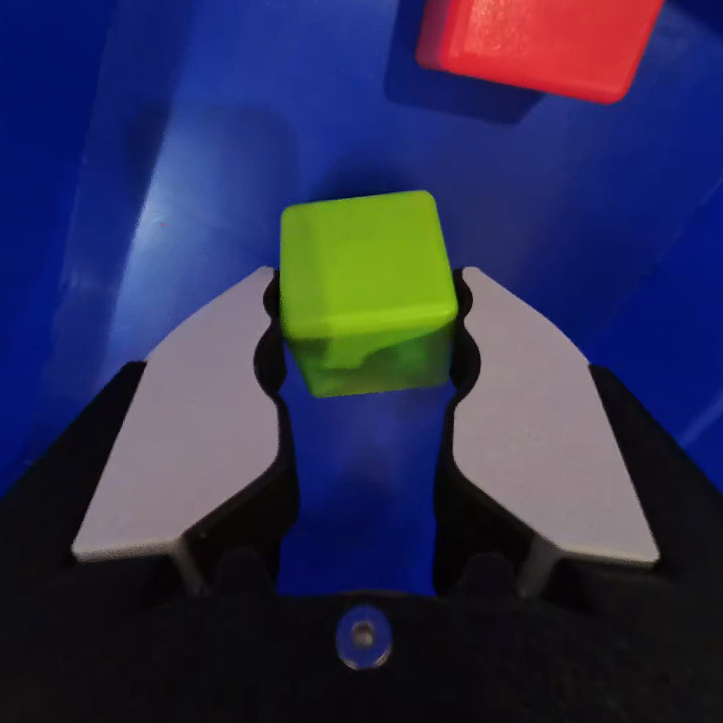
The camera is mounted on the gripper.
Along the optical axis, what's the offset from pixel column 488, row 330 to pixel column 203, row 99? Answer in millimeters. -> 28 millimeters
The green cube at pixel column 364, row 287 or pixel column 64, row 529: which one is farther away from the camera? -> the green cube at pixel column 364, row 287
From where this photo was taken, how far away is pixel column 706, row 103? Answer in millimeters. -> 131 millimeters
Can you tell me which is farther away, pixel column 435, row 455 or pixel column 473, row 528? -> pixel column 435, row 455
Pixel column 187, row 361 is how far from the camera? Answer in millimeters. -> 93 millimeters
